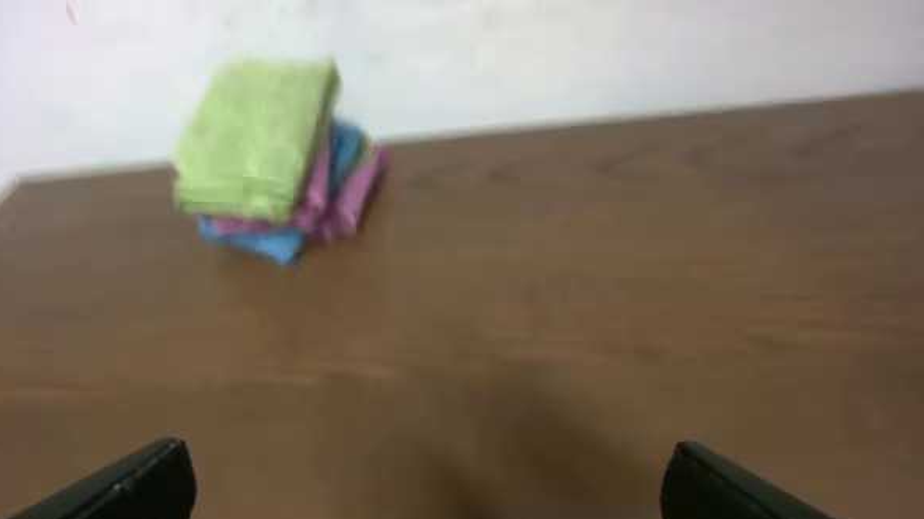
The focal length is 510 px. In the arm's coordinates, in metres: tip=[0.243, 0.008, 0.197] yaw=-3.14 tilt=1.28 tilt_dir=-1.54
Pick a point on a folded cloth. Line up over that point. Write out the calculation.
Folded cloth: pixel (256, 134)
Spot straight below the gripper: below the image
Offset right in the image ≈ -0.147 m
Offset up in the image ≈ 0.340 m
Image right, in the arm's axes = (cos(yaw), sin(yaw)) = (cos(-3.14), sin(-3.14)) = (-1.000, -0.002)
Image up, in the arm's axes = (-sin(yaw), cos(yaw)) = (0.002, -1.000)
Move = offset right · image right + offset up · image up = -0.147 · (-1.000, -0.002) + 0.340 · (0.002, -1.000) = (0.148, -0.340) m
Goal = tip + move = (0.243, 0.008) + (0.148, -0.340) = (0.391, -0.332) m
Length of the move = √(0.148² + (-0.340)²) = 0.371 m
Lined up to begin with (within 0.02 m)? 0.371 ≥ 0.02, so no
